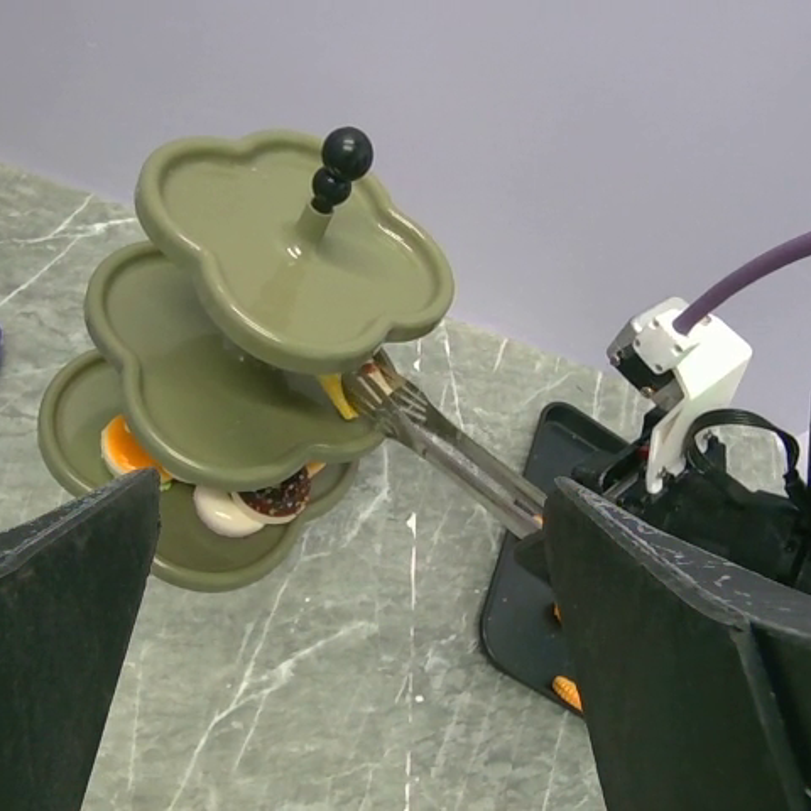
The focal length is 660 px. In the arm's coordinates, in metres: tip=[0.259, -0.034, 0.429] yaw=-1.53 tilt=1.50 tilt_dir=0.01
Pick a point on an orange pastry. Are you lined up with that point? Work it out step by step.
Orange pastry: pixel (120, 451)
Spot straight below the gripper: (123, 740)
Error right in the picture ~ -0.051 m
Error up in the picture ~ 0.198 m
Picture right, in the arm's axes = (cos(yaw), sin(yaw)) = (cos(-1.53), sin(-1.53)) = (0.041, -0.999)
Picture up, in the arm's axes = (-sin(yaw), cos(yaw)) = (0.999, 0.041)
Move = error right * picture right + error up * picture up = -0.051 * (0.041, -0.999) + 0.198 * (0.999, 0.041) = (0.196, 0.059) m
Goal = tip + move = (0.259, -0.034) + (0.196, 0.059) = (0.455, 0.025) m
Distance to move = sqrt(0.196**2 + 0.059**2) = 0.205 m
Lined up (within 0.02 m)? 0.205 >= 0.02, so no
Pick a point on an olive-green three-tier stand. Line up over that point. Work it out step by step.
Olive-green three-tier stand: pixel (279, 269)
Spot straight below the gripper: (123, 740)
Error right in the picture ~ 0.009 m
Error up in the picture ~ 0.222 m
Picture right, in the arm's axes = (cos(yaw), sin(yaw)) = (cos(-1.53), sin(-1.53)) = (0.041, -0.999)
Picture up, in the arm's axes = (-sin(yaw), cos(yaw)) = (0.999, 0.041)
Move = error right * picture right + error up * picture up = 0.009 * (0.041, -0.999) + 0.222 * (0.999, 0.041) = (0.222, 0.000) m
Goal = tip + move = (0.259, -0.034) + (0.222, 0.000) = (0.481, -0.034) m
Distance to move = sqrt(0.222**2 + 0.000**2) = 0.222 m
Lined up to begin with (within 0.02 m)? 0.222 >= 0.02, so no
